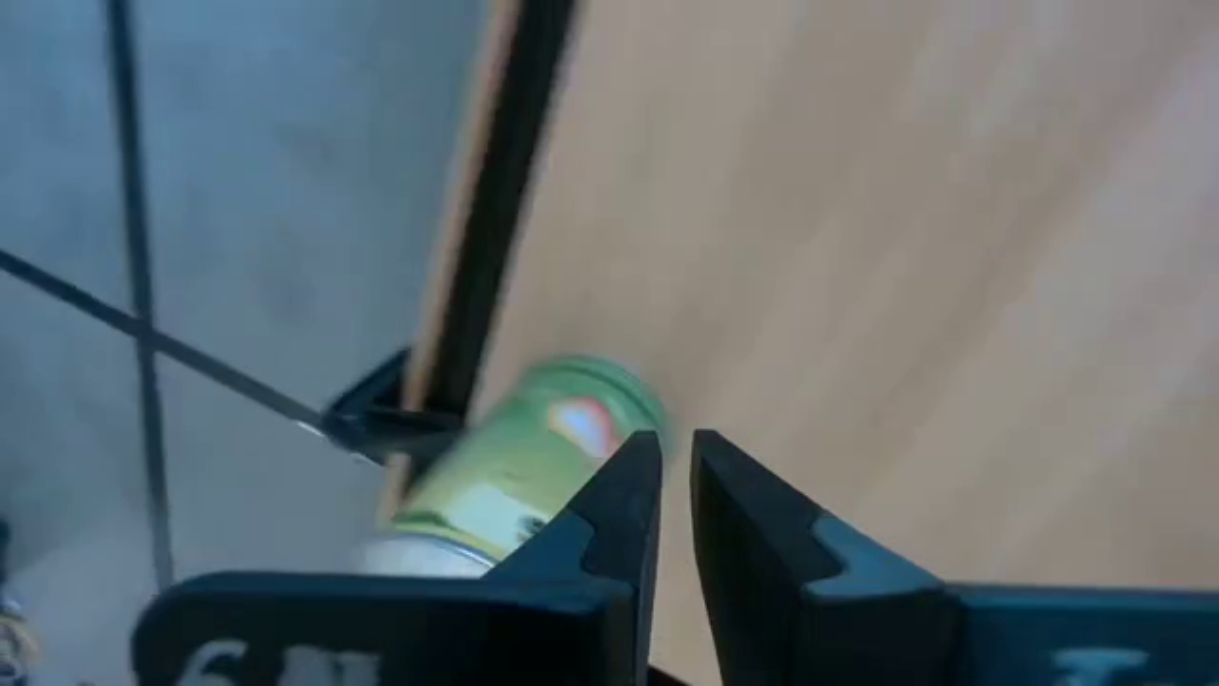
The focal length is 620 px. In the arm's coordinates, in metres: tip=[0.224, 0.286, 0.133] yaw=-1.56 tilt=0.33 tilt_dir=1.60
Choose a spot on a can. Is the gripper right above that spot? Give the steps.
Can: at (522, 460)
Where the gripper would land: (746, 308)
Error right in the picture: about -0.056 m
Error up in the picture: about -0.038 m
Picture right, in the arm's axes = (cos(yaw), sin(yaw)) = (cos(-1.56), sin(-1.56)) = (0.011, -1.000)
Picture up, in the arm's axes = (-sin(yaw), cos(yaw)) = (1.000, 0.011)
Move = error right * picture right + error up * picture up = -0.056 * (0.011, -1.000) + (-0.038) * (1.000, 0.011) = (-0.039, 0.056) m
Target = tip + move = (0.224, 0.286) + (-0.039, 0.056) = (0.185, 0.342) m
Length of the move = sqrt((-0.039)^2 + 0.056^2) = 0.068 m
Lined up (within 0.02 m)? 0.068 >= 0.02, so no
